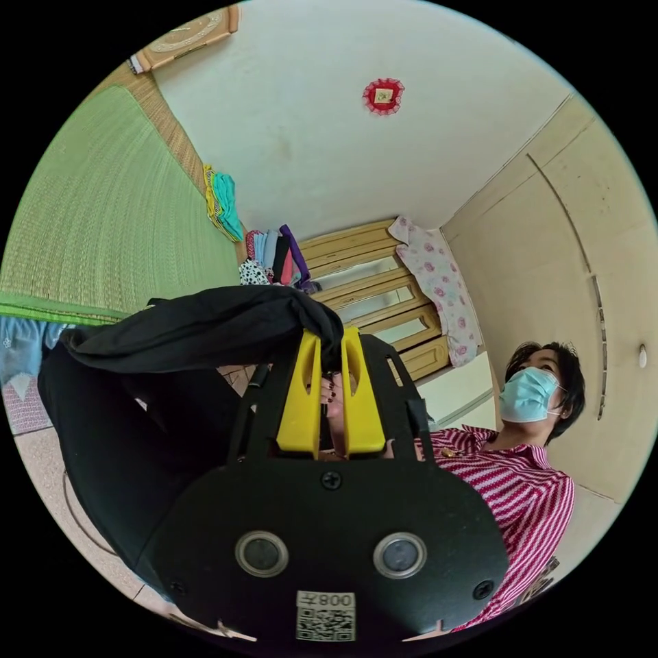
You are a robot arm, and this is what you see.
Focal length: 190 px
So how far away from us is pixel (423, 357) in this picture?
5.9ft
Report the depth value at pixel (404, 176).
4.1ft
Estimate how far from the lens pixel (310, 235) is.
5.9ft
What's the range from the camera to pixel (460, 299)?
5.8ft
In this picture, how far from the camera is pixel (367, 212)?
5.5ft
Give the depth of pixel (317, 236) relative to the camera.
6.1ft
